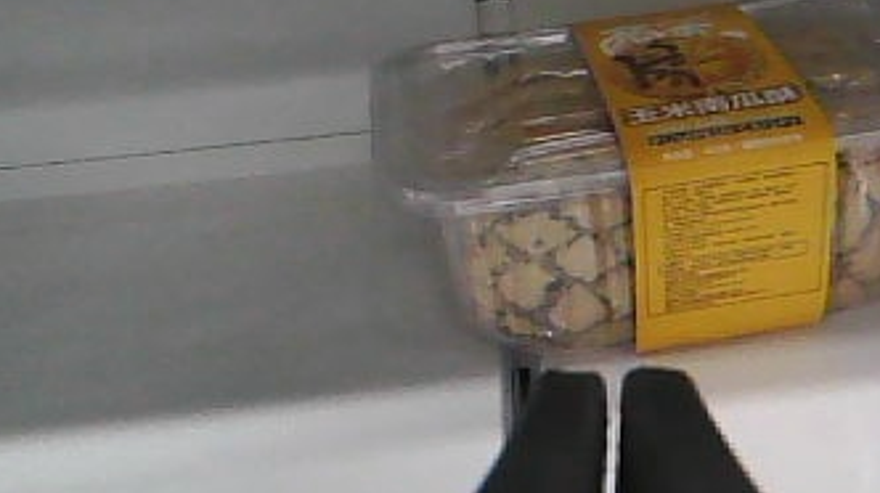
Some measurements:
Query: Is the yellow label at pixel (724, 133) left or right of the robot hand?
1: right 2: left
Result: 1
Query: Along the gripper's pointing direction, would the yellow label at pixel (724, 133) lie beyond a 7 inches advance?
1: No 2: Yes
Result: 2
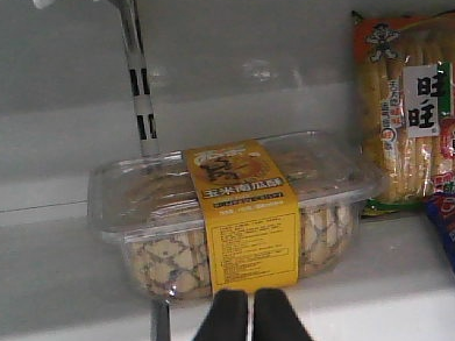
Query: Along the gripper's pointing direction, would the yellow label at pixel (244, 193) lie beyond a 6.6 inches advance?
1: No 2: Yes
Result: 2
